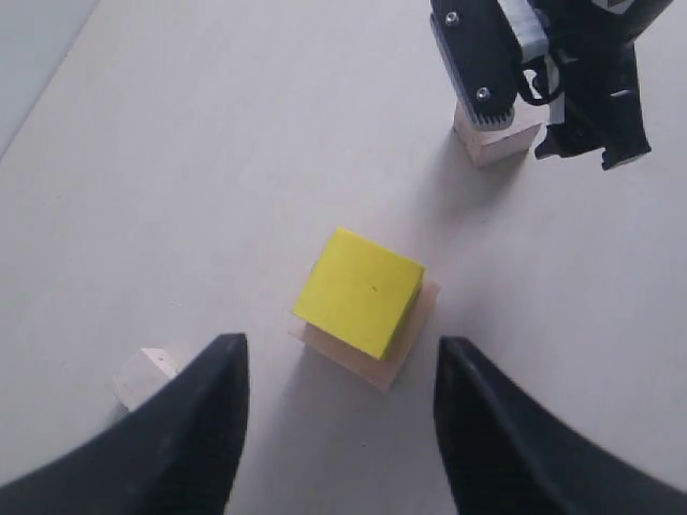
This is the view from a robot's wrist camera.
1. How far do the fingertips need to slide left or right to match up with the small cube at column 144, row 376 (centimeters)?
Roughly 15.5cm to the left for the small cube at column 144, row 376.
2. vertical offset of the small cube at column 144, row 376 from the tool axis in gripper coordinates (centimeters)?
The gripper's vertical error to the small cube at column 144, row 376, expressed in its own frame, is 17.7cm down.
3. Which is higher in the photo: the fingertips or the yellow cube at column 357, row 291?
The yellow cube at column 357, row 291 is higher in the photo.
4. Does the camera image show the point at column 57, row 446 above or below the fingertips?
The point at column 57, row 446 appears below the fingertips in the camera image.
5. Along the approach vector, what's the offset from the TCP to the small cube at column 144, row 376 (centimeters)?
Roughly 24.8cm.
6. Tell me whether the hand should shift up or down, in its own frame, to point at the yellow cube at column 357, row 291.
To aim directly at the yellow cube at column 357, row 291, the end effector must shift, in its own frame, down.
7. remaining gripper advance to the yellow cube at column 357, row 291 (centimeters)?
Roughly 17.6cm ahead of the tips.
